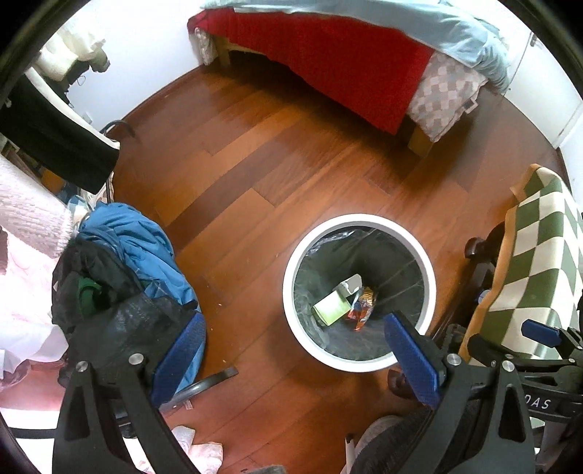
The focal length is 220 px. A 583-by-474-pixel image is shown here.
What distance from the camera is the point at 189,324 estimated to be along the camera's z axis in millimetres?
95

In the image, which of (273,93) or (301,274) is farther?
(273,93)

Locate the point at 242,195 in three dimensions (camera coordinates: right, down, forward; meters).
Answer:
(-0.169, -0.167, 0.706)

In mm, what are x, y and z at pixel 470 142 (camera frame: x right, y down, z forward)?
(889, -526, 772)

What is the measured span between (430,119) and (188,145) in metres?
0.938

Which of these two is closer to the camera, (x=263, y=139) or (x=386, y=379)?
(x=386, y=379)

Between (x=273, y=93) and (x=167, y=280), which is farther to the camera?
(x=273, y=93)

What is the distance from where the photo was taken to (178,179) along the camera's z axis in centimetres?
75.6

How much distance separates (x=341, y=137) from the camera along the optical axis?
2.554 ft

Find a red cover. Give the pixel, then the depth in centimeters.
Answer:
(328,66), 62.3 centimeters

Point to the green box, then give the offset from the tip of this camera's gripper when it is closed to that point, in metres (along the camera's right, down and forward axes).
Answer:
(330, 308), offset (0.080, 0.101, 0.345)

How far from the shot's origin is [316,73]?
68.8 cm

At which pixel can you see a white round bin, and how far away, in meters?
[426, 270], 0.314 meters

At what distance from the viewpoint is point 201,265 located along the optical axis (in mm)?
628

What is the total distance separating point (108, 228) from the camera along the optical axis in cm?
40.2

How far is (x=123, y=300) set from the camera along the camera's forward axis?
1.090 ft

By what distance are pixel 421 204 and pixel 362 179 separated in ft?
0.736

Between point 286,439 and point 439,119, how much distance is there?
3.321 ft

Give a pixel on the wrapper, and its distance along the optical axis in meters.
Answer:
(363, 308), 0.470 meters

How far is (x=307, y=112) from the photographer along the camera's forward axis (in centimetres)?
84.4

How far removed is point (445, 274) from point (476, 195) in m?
0.411
